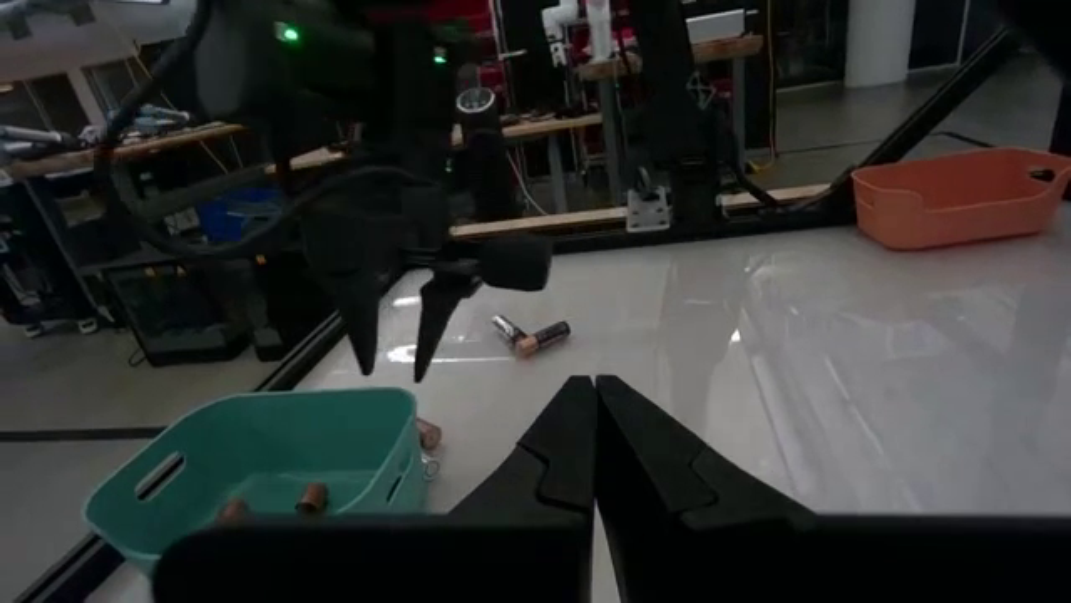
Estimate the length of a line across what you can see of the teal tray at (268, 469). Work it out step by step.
True size ≈ 16.6 cm
Opposite edges: (84, 510), (418, 432)
Size in the image = √((418 - 84)² + (510 - 432)²) = 343 px
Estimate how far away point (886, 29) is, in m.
4.398
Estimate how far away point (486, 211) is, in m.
1.729
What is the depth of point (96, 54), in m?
4.032
